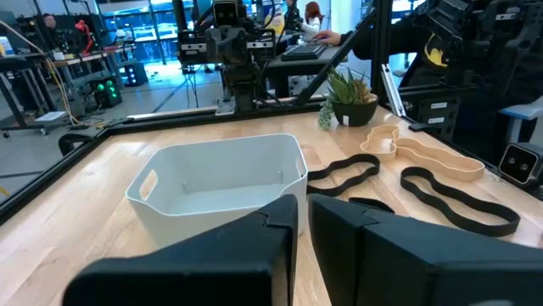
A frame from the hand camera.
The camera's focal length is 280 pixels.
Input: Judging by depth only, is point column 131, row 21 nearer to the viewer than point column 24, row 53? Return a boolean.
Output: false
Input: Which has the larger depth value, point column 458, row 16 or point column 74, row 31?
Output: point column 74, row 31
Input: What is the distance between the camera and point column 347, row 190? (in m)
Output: about 0.39 meters
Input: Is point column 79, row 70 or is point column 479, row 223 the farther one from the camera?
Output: point column 79, row 70
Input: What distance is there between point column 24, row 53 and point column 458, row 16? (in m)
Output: about 4.41 meters
